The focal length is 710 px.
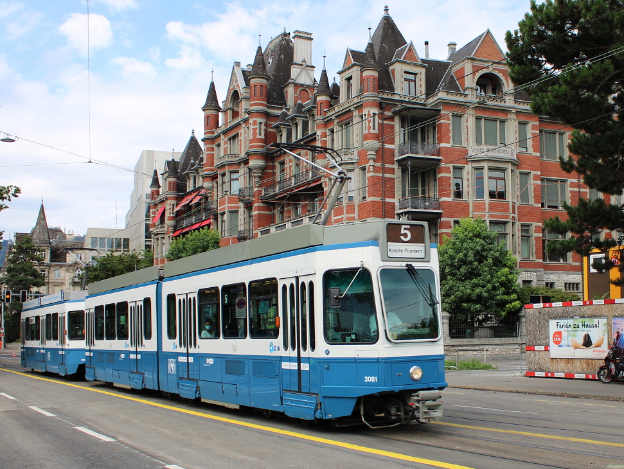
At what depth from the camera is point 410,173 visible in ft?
142

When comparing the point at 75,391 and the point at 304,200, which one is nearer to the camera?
the point at 75,391

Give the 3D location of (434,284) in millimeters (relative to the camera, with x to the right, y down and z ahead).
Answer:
(1919, 778, 11090)

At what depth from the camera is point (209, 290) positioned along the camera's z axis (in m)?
14.6

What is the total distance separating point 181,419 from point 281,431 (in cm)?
287

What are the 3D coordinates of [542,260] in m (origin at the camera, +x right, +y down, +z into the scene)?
(14.46, 1.63, 44.57)

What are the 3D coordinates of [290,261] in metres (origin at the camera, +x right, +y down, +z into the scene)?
(-0.36, 0.44, 11.74)

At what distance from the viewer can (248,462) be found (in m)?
8.68

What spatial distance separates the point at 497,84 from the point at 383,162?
371 inches

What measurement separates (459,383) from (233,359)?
10.5 m

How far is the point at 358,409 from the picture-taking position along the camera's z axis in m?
10.8

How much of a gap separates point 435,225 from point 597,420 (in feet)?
99.9

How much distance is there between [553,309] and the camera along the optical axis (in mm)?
23299

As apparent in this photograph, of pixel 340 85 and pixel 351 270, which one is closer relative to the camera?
pixel 351 270

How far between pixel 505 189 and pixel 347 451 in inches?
1431

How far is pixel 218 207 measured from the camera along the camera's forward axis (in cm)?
5717

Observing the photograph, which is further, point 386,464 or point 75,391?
point 75,391

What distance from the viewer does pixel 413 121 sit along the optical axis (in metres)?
44.1

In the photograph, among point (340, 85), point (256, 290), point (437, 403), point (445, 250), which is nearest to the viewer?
point (437, 403)

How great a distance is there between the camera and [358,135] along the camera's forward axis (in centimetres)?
4306

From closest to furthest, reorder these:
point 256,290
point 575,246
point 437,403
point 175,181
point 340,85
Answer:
point 437,403 < point 256,290 < point 575,246 < point 340,85 < point 175,181

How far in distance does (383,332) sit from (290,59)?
165 feet

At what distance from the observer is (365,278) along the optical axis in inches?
416
